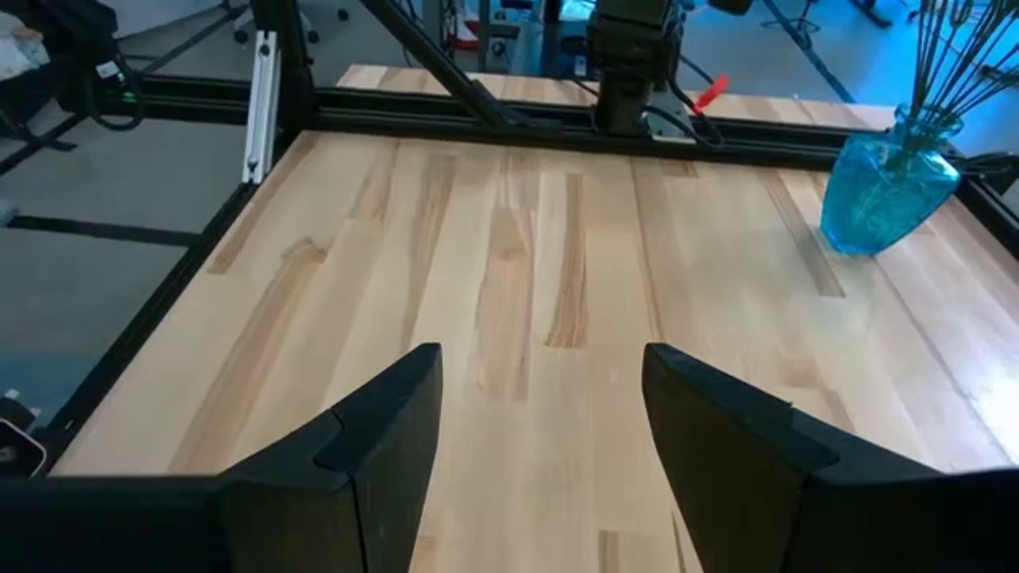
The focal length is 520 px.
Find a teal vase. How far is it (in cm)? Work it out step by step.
Location: (894, 182)
Edges: (864, 136), (922, 222)
Apparent size = √((922 - 864)² + (222 - 136)²) = 104 px
Real size ≈ 8.6 cm
Depth = focal length × real size / apparent size = 520 × 8.6 / 104 = 43.0 cm
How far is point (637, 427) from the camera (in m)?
0.335
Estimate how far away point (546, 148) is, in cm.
58.2
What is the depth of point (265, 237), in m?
0.451
